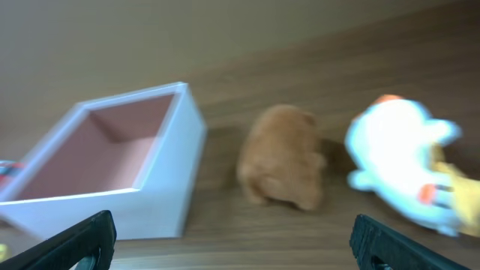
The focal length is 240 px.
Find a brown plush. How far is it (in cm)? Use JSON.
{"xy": [280, 162], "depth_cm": 22.7}
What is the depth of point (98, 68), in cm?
61.8
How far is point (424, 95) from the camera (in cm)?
33.6
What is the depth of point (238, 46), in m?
0.581
